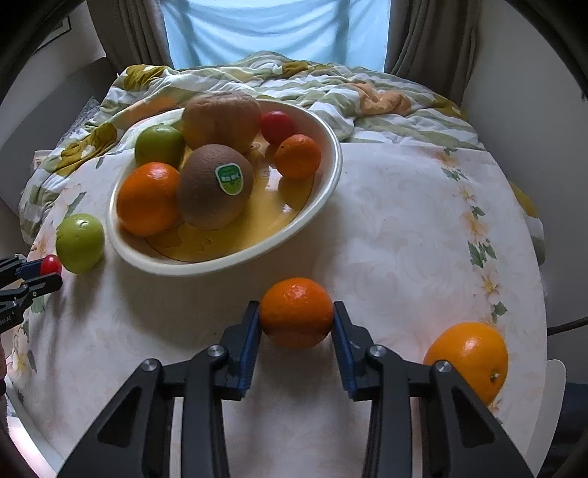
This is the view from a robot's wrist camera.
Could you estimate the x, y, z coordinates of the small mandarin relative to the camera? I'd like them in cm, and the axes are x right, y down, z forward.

(0.1, 2.7, 9.9)

